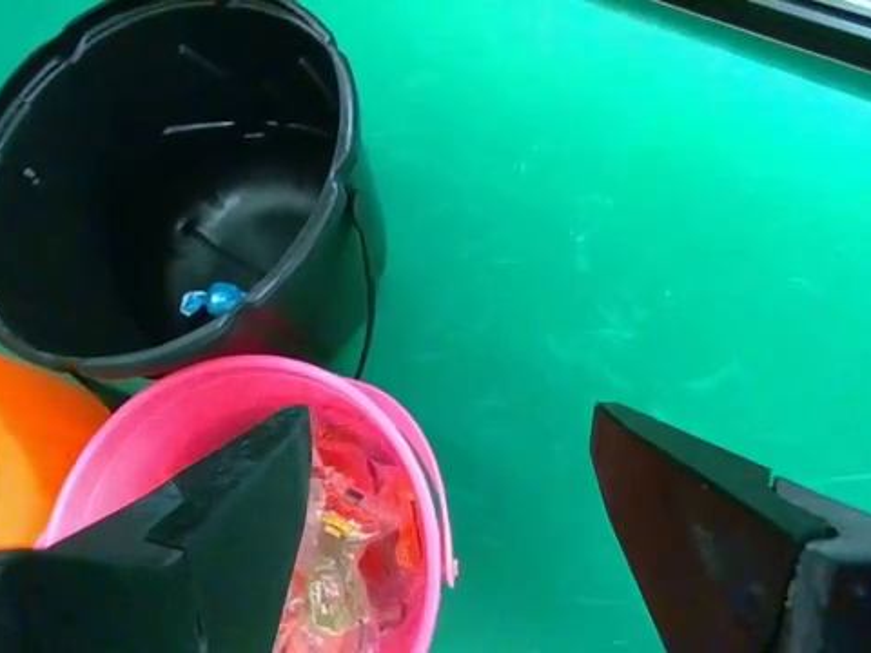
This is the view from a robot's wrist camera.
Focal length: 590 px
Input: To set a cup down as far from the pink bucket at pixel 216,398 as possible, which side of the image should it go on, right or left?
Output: right
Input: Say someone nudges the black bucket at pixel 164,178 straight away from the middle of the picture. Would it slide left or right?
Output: left
